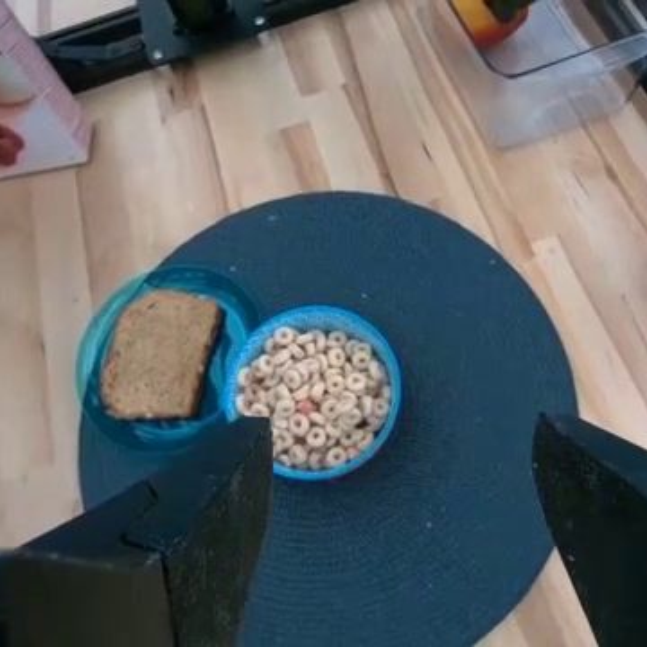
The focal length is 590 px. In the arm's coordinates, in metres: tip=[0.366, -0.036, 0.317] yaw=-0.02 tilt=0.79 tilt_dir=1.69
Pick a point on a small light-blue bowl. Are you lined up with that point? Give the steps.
Small light-blue bowl: pixel (326, 317)
Where the gripper would land if it went straight down: (433, 547)
Error right in the picture ≈ -0.068 m
Error up in the picture ≈ 0.151 m
Picture right, in the arm's axes = (cos(yaw), sin(yaw)) = (cos(-0.02), sin(-0.02)) = (1.000, -0.020)
Picture up, in the arm's axes = (-sin(yaw), cos(yaw)) = (0.020, 1.000)
Move = error right · picture right + error up · picture up = -0.068 · (1.000, -0.020) + 0.151 · (0.020, 1.000) = (-0.065, 0.152) m
New position = tip + move = (0.366, -0.036) + (-0.065, 0.152) = (0.301, 0.116) m
Length of the move = √((-0.065)² + 0.152²) = 0.165 m
Lined up (within 0.02 m)? 0.165 ≥ 0.02, so no
